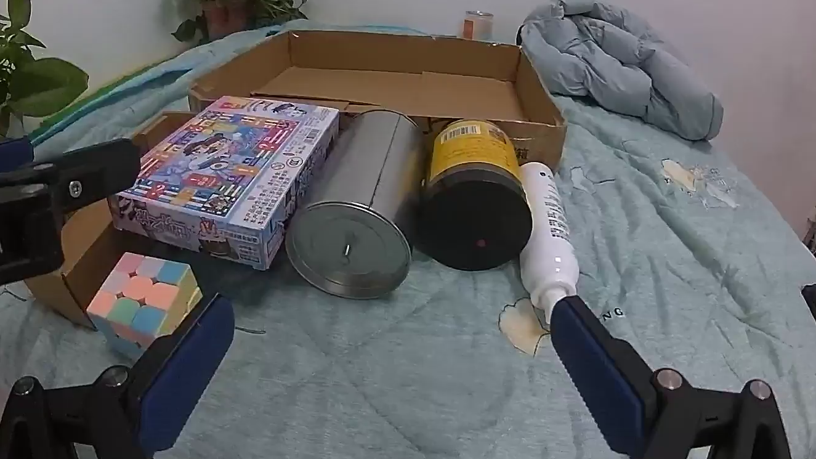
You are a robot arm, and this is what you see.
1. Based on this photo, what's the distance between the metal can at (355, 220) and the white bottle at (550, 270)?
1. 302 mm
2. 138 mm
2. 138 mm
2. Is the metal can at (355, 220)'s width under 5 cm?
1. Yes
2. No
2. No
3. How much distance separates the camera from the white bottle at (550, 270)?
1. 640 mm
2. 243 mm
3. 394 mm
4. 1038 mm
2. 243 mm
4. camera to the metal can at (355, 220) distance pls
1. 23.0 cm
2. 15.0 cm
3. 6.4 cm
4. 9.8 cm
1. 23.0 cm
